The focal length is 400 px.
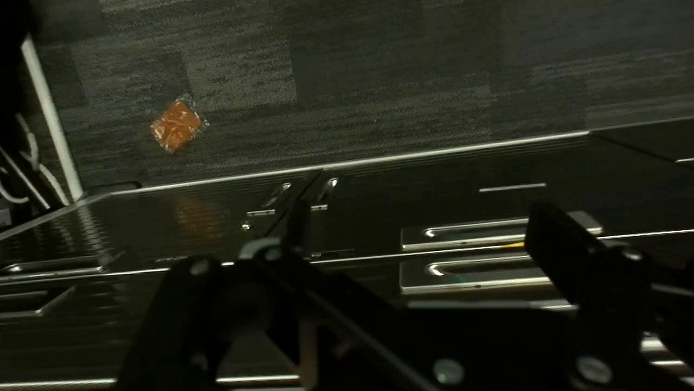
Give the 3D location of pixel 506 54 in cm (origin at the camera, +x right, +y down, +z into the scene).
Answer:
(36.5, -32.8, 91.7)

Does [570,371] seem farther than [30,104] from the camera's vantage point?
No

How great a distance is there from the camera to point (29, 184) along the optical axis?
1.162 metres

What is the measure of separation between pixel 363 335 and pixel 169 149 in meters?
1.143

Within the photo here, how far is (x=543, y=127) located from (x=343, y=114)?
0.480 m

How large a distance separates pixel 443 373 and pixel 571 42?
102.7 centimetres

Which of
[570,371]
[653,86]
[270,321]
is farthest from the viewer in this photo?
[653,86]

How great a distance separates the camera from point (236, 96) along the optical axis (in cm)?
102.9

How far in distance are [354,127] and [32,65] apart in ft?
2.942

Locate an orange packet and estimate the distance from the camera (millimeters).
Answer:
(175,125), 1071 millimeters

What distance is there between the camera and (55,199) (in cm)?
118.0

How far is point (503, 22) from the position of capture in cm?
90.1

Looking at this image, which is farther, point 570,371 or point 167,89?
point 167,89

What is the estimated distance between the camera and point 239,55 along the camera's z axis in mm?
1001

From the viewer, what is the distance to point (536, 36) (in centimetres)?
89.8

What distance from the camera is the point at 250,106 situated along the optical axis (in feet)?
3.376

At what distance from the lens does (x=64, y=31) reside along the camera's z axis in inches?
41.56

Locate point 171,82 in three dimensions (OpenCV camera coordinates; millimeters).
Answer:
(-463, -299, 1044)
